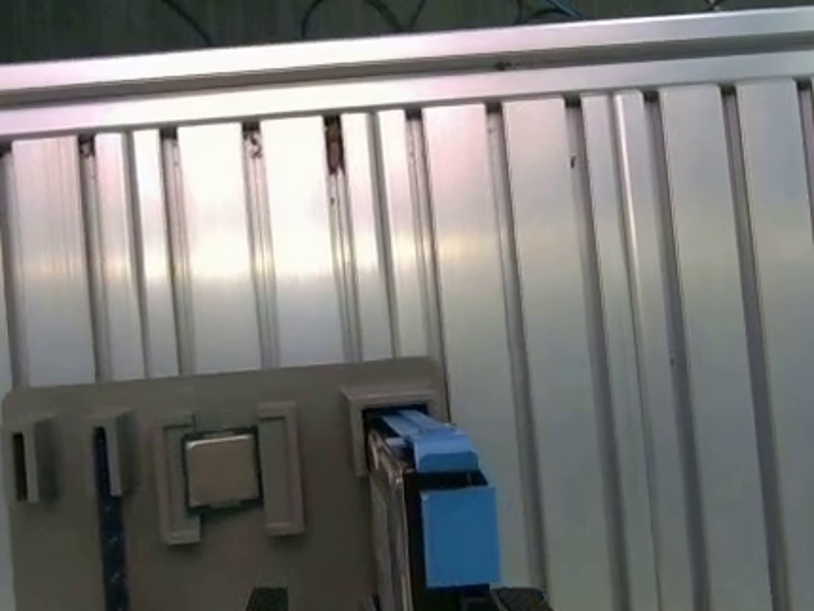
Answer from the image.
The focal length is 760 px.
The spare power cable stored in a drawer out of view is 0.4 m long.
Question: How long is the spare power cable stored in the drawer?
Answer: The spare power cable is 0.4 m long.

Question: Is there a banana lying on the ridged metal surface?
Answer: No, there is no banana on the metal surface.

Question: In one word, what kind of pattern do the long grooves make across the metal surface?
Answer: Stripes

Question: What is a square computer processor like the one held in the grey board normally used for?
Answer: Running a computer's calculations

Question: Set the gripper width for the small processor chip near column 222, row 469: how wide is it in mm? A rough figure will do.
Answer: about 32 millimetres

